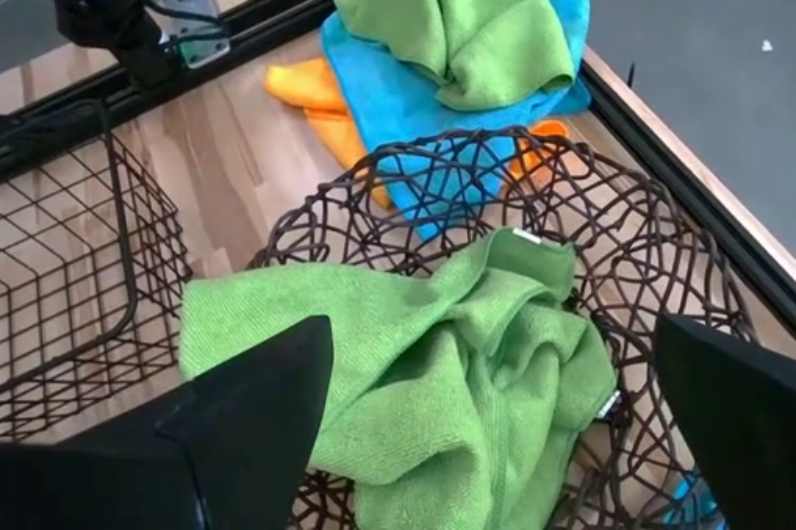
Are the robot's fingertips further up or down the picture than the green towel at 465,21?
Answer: down
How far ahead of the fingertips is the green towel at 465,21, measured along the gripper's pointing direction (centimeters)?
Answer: approx. 41.9 cm
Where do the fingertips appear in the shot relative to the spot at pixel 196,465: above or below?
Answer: above
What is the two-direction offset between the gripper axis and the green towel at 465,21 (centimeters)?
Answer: 0.1 cm to the right, then 9.0 cm up
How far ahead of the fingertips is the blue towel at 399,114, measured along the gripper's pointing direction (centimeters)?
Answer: approx. 39.0 cm
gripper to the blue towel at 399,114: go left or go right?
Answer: left
